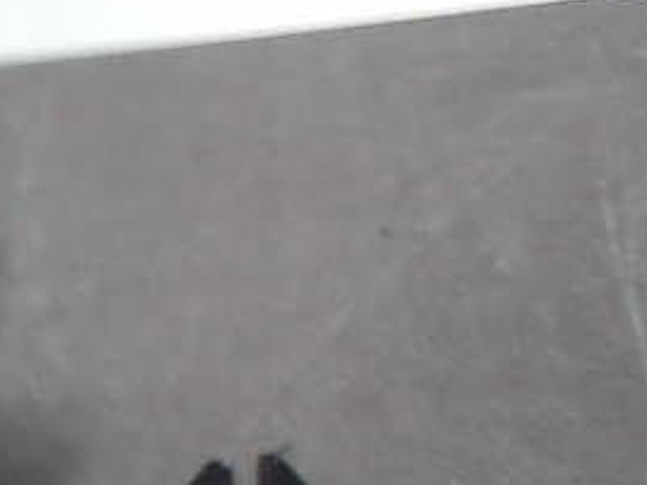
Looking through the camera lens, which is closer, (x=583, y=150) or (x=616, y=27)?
(x=583, y=150)

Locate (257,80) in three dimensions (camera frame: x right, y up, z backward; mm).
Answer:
(-40, 97, -651)

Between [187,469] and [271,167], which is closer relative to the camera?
[187,469]

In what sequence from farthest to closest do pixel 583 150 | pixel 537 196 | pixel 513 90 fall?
pixel 513 90
pixel 583 150
pixel 537 196

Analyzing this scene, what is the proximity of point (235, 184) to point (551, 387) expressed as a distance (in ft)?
0.69

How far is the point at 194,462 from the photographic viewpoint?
348 millimetres

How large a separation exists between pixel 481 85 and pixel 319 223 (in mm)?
179

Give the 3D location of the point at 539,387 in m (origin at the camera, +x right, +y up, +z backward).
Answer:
(0.072, -0.049, -0.372)

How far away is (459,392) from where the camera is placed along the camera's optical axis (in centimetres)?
37.3

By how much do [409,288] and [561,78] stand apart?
23.6 cm

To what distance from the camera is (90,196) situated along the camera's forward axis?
523 millimetres

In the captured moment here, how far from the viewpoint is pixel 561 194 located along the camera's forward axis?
19.48 inches

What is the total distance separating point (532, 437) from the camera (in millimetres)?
351

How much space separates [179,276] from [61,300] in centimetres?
5.0

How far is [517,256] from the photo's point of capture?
1.474ft

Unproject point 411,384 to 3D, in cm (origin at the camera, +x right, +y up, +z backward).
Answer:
(3.0, -4.9, -37.7)

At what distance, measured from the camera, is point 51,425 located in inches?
14.48

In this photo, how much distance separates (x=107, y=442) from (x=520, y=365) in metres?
0.14

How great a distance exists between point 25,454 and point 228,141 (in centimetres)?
25.5

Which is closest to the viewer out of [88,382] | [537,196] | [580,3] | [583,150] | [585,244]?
[88,382]

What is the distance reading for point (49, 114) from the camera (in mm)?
621

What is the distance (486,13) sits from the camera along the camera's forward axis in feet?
2.40

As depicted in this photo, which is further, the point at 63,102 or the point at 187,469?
the point at 63,102
